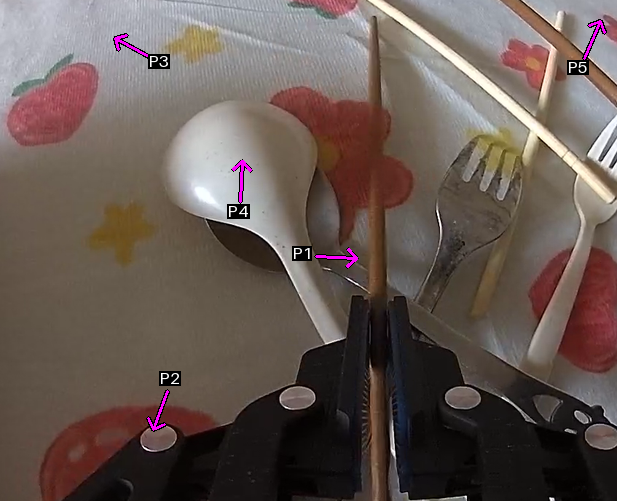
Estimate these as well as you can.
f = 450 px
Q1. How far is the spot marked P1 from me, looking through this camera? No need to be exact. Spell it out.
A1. fifteen centimetres

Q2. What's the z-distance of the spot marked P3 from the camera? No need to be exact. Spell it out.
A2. nineteen centimetres

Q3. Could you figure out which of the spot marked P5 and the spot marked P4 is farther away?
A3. the spot marked P5

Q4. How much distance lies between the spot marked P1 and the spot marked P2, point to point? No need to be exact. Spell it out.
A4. nine centimetres

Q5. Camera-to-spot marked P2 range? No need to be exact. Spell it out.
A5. eight centimetres

